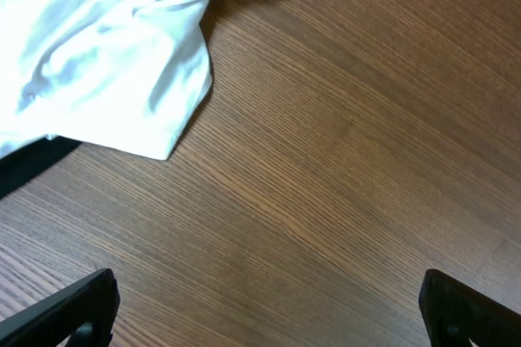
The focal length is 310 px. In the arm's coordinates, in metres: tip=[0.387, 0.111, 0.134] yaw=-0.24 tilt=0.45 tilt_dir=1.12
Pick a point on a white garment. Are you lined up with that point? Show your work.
White garment: at (85, 68)
Going straight down, the gripper lands at: (251, 215)
Error right in the picture ≈ -0.104 m
Error up in the picture ≈ 0.096 m
Picture right, in the arm's axes = (cos(yaw), sin(yaw)) = (cos(-0.24), sin(-0.24)) = (0.971, -0.238)
Picture up, in the arm's axes = (-sin(yaw), cos(yaw)) = (0.238, 0.971)
Move = error right * picture right + error up * picture up = -0.104 * (0.971, -0.238) + 0.096 * (0.238, 0.971) = (-0.078, 0.118) m
Goal = tip + move = (0.387, 0.111) + (-0.078, 0.118) = (0.309, 0.229) m
Length of the move = sqrt((-0.078)^2 + 0.118^2) = 0.141 m
Lined up (within 0.02 m)? 0.141 >= 0.02, so no
